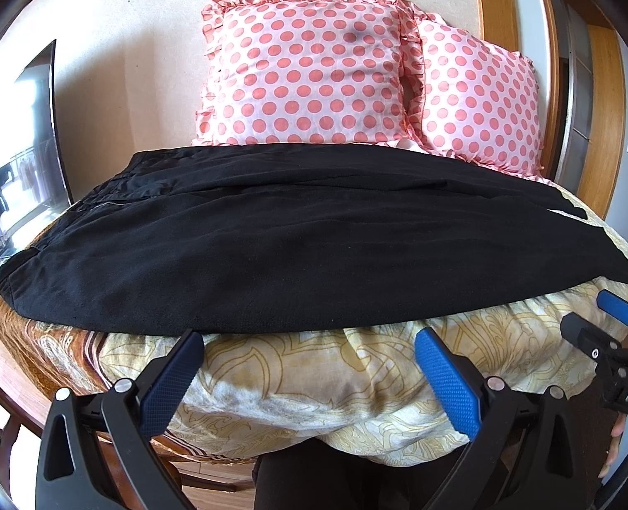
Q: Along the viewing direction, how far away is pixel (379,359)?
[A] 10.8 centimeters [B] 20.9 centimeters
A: [A] 10.8 centimeters
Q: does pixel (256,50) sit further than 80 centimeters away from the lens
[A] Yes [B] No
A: [B] No
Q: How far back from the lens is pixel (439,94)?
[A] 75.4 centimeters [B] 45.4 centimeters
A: [B] 45.4 centimeters
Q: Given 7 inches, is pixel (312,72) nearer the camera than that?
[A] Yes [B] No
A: [B] No
